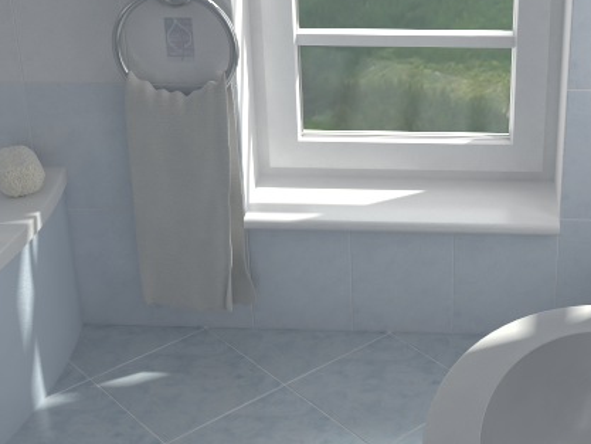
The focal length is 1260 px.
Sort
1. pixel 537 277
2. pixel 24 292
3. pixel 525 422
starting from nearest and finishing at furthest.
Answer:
pixel 525 422 → pixel 24 292 → pixel 537 277

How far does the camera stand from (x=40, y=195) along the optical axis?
295 cm

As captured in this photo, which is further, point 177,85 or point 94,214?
point 94,214

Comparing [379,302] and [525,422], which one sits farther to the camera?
[379,302]

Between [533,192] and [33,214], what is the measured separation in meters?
1.21

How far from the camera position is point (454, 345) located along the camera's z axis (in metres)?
3.12

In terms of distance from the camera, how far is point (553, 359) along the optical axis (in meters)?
1.64

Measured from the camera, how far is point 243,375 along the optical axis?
306 centimetres

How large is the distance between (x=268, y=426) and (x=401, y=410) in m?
0.31

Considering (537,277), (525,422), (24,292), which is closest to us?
(525,422)

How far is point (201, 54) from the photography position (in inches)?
114

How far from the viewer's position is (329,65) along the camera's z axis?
309 centimetres

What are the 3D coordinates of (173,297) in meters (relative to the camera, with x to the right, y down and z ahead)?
(-0.30, 0.18, 3.14)

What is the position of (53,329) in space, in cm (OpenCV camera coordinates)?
(-57, 25, 303)

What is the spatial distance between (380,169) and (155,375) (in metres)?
0.75

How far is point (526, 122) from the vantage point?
307cm

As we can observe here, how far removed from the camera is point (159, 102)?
2.90 metres

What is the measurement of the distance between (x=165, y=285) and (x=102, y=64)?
0.57 m

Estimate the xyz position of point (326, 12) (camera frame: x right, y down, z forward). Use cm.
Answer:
(8, -51, 302)

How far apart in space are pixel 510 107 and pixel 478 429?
1712 mm

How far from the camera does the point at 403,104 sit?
3110 mm

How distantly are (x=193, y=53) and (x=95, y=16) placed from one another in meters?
0.23

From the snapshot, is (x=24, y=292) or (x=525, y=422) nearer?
(x=525, y=422)
